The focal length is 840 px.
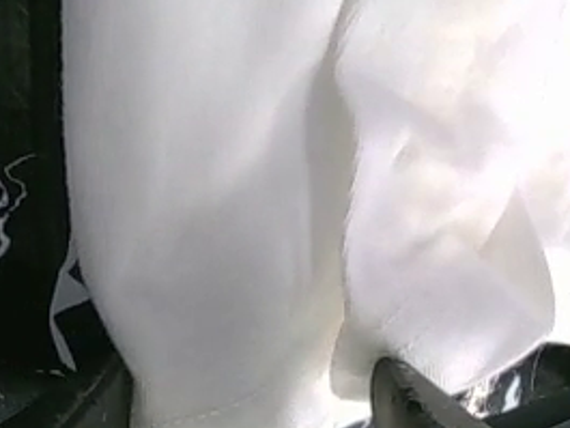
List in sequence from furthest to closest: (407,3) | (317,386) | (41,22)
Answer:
(317,386), (407,3), (41,22)

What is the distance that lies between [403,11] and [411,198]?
0.107 feet

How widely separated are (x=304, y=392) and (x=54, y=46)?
84 millimetres

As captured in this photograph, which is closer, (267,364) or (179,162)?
(179,162)

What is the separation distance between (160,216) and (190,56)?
25mm

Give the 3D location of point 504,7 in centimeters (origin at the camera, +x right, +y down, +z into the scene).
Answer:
(3.7, -3.5, 14.6)

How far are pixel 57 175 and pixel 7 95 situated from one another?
0.015m

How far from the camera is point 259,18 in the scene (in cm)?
12.6

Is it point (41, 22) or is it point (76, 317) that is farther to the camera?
point (76, 317)

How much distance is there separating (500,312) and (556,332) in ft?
0.130

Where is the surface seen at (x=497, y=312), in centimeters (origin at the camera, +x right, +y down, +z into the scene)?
(4.4, 2.1, 17.3)

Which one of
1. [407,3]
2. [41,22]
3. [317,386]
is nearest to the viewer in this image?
[41,22]

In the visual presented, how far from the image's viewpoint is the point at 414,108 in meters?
0.145

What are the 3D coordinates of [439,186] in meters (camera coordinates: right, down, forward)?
(0.028, -0.005, 0.153)

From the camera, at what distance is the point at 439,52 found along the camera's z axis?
0.144m

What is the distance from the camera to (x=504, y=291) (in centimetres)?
17.3

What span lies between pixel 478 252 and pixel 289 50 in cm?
6.2

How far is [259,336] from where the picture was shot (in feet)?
0.495

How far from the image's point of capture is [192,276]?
0.137 meters

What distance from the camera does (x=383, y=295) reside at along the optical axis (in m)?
0.155

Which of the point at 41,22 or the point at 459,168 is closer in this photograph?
the point at 41,22

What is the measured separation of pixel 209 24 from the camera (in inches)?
4.79

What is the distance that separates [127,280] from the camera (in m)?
0.131
